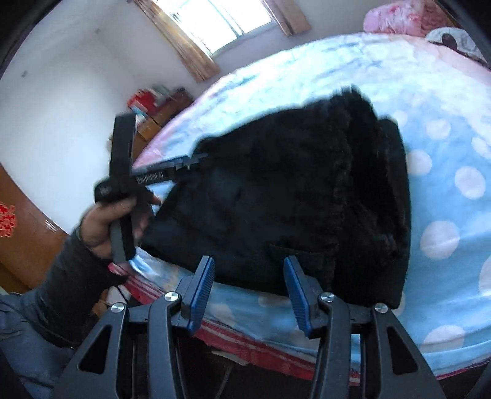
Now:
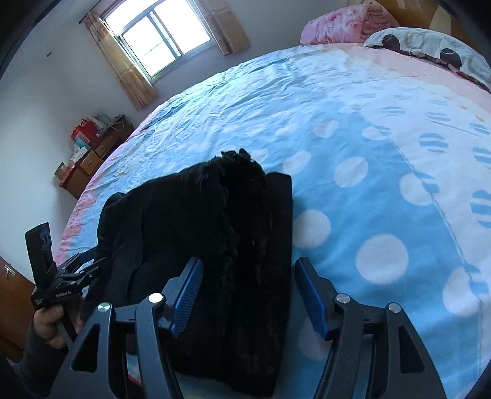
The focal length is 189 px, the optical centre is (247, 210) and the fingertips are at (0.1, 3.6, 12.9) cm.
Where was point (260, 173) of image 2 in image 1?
[374, 115]
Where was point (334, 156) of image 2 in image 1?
[425, 119]
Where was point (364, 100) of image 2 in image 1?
[437, 86]
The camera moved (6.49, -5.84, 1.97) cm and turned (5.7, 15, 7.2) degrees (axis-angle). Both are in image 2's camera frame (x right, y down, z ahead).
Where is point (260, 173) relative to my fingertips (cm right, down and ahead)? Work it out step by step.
In image 1: (374, 115)
Lens distortion: too large to triangulate
Depth ≈ 12.9 cm
Right of the camera = (x - centre x) * depth / focal length = (260 - 247) * 12.9 / 189 = 0.9 cm
Down from the camera = (y - centre y) * depth / focal length = (173 - 210) * 12.9 / 189 = -2.5 cm
Offset = (right, down, depth) - fingertips = (0.9, -2.5, 12.9) - (0.1, 3.6, 12.9) = (0.8, -6.1, 0.0) cm
If I closed now, would that point be between the fingertips? no
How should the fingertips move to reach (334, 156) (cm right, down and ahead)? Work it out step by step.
In image 1: (425, 119)
Lens distortion: too large to triangulate
Depth ≈ 14.7 cm
Right of the camera ≈ 7.6 cm
Down from the camera ≈ -4.7 cm
Offset = (right, down, depth) - fingertips = (7.6, -4.7, 14.7) - (0.1, 3.6, 12.9) = (7.5, -8.3, 1.8) cm
If I closed now, would that point be between the fingertips? no
